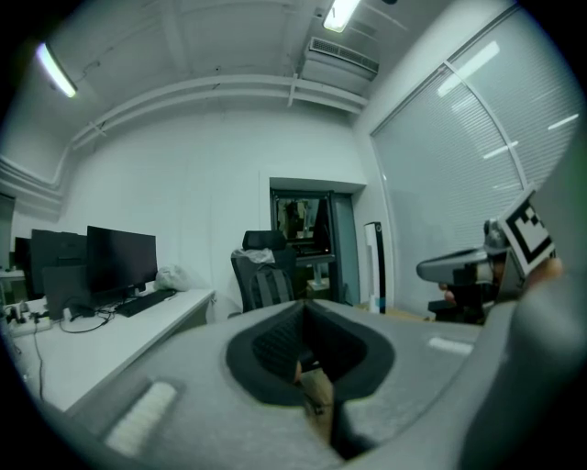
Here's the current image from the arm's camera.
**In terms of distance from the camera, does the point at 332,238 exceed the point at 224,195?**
yep

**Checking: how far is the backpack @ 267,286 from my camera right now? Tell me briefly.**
0.8 metres or so.

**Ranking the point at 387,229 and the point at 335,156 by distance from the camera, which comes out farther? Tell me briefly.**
The point at 335,156, it's more distant.

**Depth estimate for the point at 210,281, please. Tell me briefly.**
It's roughly 1.1 metres from the lens.

